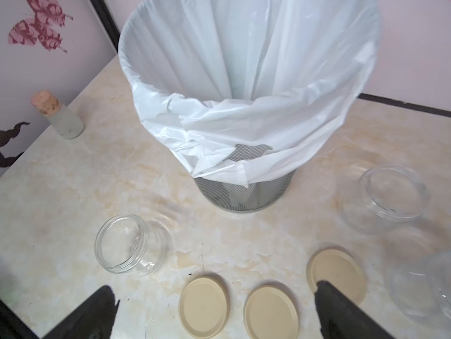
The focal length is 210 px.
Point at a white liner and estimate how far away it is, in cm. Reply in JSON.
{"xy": [246, 79], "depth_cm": 37.3}
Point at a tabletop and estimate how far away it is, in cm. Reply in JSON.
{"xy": [55, 192], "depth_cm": 49.7}
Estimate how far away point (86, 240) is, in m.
0.43
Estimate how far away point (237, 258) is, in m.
0.38
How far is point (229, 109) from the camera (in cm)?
14.9
